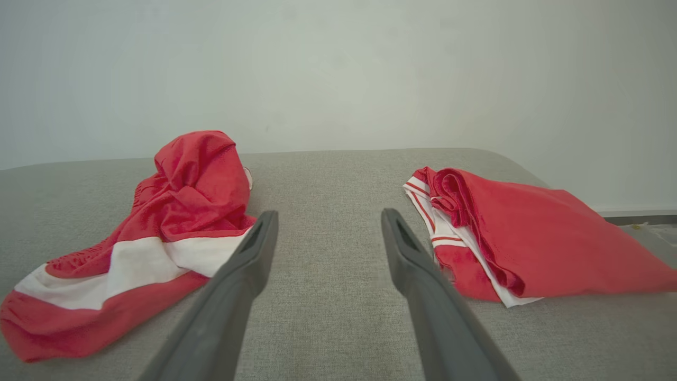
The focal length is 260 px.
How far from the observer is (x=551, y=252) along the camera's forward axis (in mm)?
215

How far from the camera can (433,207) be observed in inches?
11.01

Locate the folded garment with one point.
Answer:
(518, 238)

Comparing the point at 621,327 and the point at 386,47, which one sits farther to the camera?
the point at 386,47

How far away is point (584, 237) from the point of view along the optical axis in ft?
0.76

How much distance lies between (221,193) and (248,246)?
0.16m

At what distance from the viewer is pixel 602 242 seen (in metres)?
0.23

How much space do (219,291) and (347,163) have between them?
358 millimetres

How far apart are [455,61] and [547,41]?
0.606 ft

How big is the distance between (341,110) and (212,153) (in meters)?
0.40

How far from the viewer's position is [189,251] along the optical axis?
8.00 inches

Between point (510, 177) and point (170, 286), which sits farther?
point (510, 177)

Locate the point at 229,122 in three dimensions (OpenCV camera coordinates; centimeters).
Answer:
(-25.5, -20.2, 60.2)

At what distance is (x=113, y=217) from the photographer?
0.972 ft

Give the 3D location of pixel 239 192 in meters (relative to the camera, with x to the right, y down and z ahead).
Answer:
(-0.092, -0.016, 0.241)

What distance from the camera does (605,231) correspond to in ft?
0.80

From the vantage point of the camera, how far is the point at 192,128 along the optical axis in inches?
23.93
